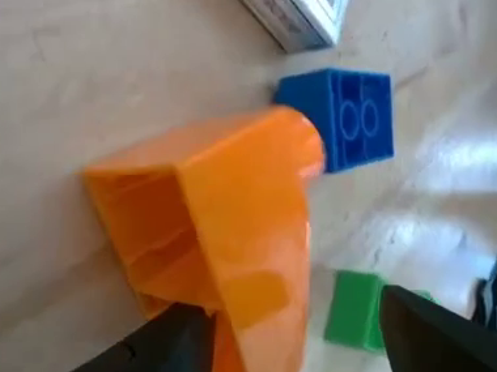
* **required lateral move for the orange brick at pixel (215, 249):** left
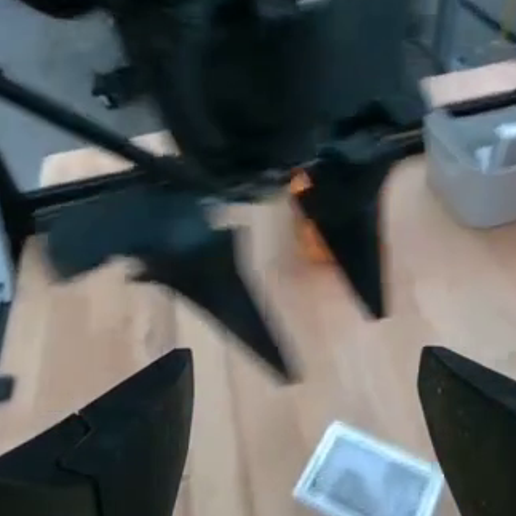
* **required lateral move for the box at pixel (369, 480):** right
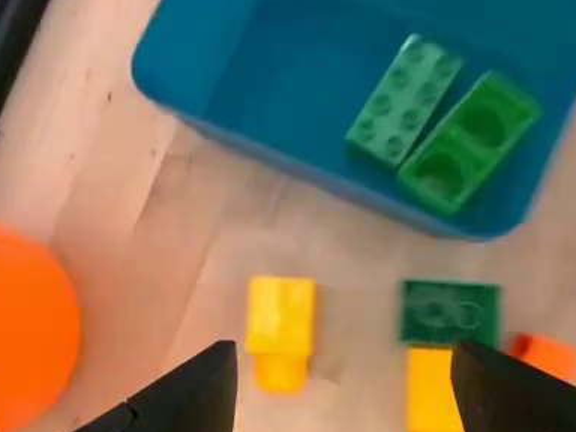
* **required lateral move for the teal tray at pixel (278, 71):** left
